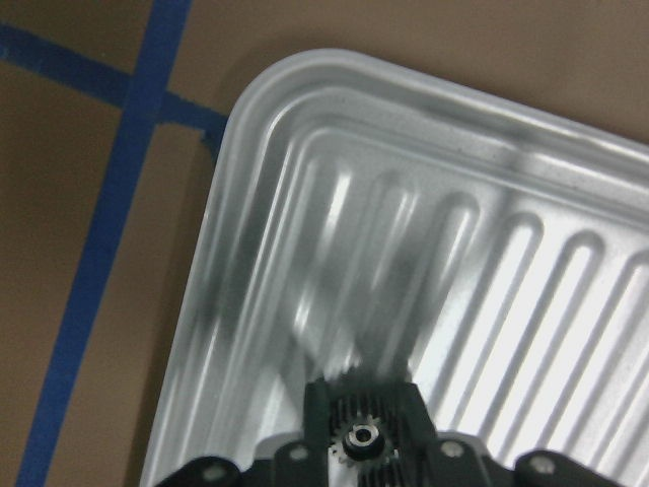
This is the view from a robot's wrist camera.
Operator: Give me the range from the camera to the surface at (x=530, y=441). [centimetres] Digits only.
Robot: 16.0
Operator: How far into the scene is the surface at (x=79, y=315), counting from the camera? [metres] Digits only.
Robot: 0.152
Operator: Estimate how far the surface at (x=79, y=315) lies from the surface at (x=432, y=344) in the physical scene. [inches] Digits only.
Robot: 4.5
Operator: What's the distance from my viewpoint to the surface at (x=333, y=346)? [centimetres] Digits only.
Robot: 15.3
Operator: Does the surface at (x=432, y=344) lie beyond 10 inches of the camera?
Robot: no
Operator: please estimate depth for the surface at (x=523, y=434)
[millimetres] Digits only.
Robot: 160
